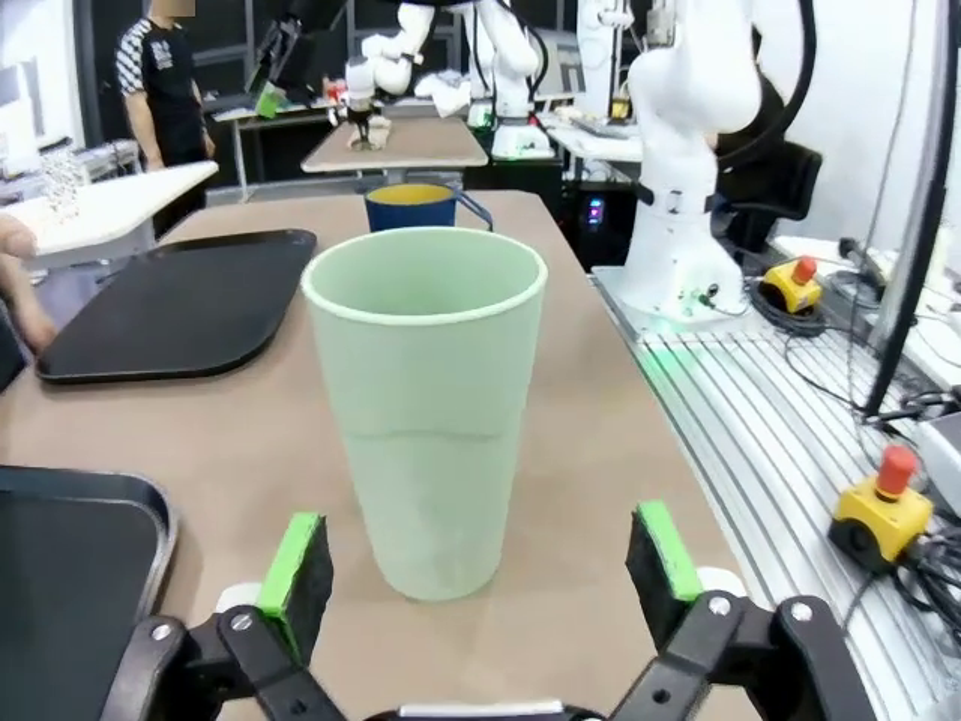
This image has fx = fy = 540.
Q1. How much is the width of the tumbler located at [427, 406]?
1. 1 in
2. 3 in
A1. 2

